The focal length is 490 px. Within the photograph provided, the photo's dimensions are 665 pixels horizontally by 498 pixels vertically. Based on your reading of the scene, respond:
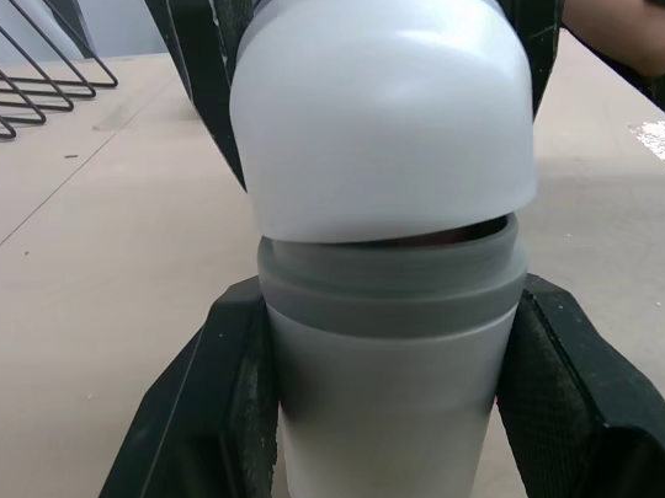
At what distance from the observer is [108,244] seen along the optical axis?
24.4 cm

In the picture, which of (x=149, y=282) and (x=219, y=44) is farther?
(x=149, y=282)

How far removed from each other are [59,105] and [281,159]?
0.444 meters

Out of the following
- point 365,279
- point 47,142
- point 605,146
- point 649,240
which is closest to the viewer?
point 365,279

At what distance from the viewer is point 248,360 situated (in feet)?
0.221

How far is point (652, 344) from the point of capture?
15.9 cm

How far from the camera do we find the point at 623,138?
289 millimetres

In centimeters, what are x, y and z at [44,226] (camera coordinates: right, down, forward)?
(-15.3, -1.2, 26.4)

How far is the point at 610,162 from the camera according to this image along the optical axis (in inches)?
10.48

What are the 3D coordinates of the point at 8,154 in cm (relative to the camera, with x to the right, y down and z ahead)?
(-22.6, -6.6, 34.6)

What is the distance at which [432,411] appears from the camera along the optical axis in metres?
0.072

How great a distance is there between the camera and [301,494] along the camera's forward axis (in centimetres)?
9.4

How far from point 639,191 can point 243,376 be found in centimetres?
24.8

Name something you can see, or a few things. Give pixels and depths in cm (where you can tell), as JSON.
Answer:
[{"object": "frosted white domed lid", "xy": [381, 92]}, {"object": "small rounded soap case", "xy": [386, 363], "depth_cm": 6.7}]

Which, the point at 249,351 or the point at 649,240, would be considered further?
the point at 649,240

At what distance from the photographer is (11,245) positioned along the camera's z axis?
253mm

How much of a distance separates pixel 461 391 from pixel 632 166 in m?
0.248

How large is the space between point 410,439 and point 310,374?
19 millimetres
